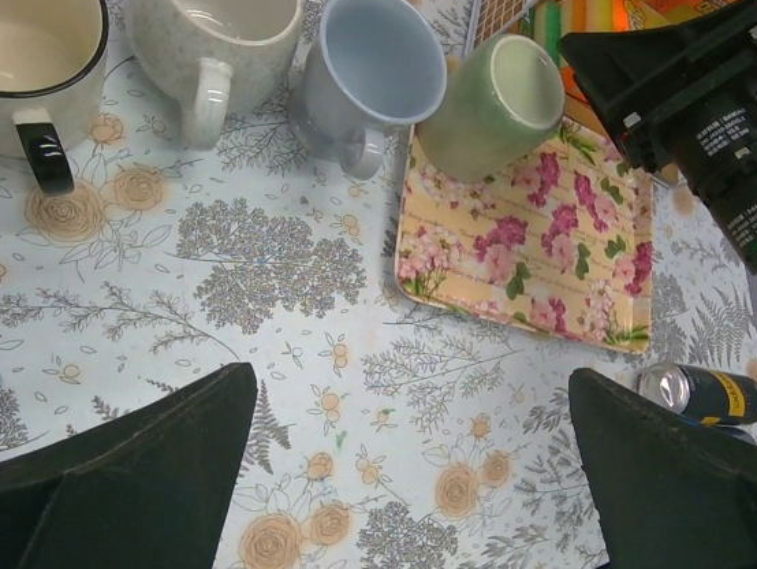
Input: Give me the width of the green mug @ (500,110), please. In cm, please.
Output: It measures about 8 cm.
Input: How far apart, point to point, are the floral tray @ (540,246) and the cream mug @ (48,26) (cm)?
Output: Just about 39 cm.
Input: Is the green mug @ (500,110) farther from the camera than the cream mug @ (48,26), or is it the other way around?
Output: Probably the green mug.
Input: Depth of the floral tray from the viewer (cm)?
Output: Looks like 49 cm.
